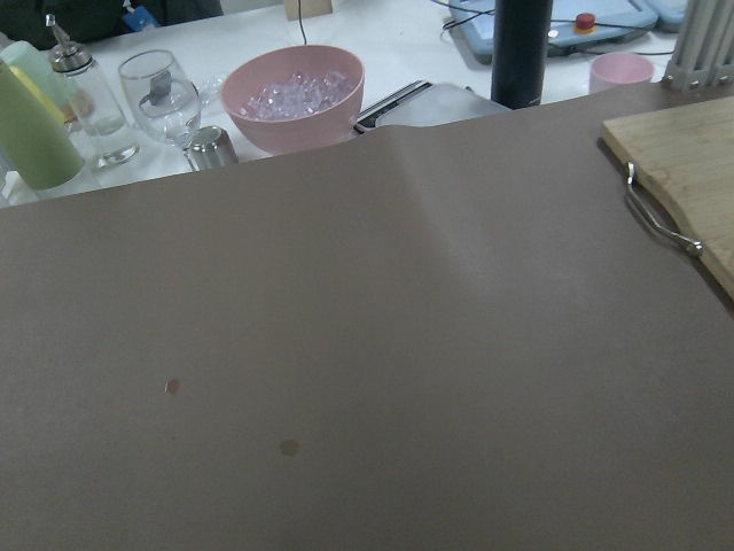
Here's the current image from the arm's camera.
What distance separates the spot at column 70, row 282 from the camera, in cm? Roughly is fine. 50 cm.
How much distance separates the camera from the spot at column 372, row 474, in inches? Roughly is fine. 14 in.
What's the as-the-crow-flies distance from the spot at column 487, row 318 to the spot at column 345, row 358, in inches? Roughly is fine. 5 in.
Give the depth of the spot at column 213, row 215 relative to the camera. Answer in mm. 538 mm.
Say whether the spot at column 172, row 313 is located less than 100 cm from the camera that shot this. Yes.
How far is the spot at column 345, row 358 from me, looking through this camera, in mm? 411 mm.
